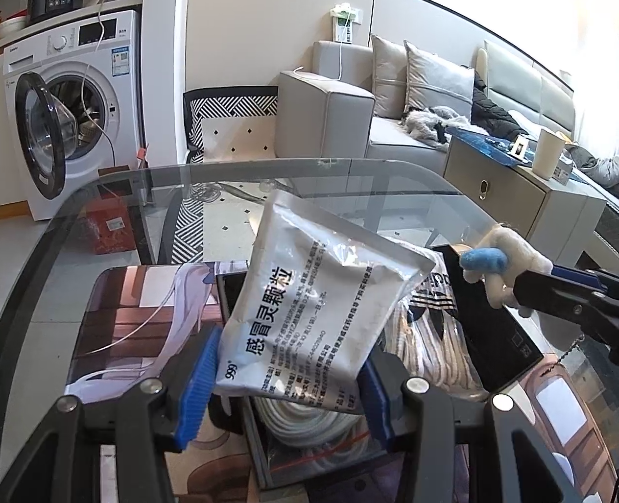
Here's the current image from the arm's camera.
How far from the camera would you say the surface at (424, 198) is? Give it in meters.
Depth: 0.525 m.
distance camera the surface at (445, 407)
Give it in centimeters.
The depth is 6.8 cm.
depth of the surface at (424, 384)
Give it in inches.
Somewhere near 3.1 in.
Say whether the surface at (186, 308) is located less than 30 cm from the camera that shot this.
yes
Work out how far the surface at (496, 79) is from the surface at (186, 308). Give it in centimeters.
I'd say 237.1 cm.
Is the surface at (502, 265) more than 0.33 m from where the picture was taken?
no
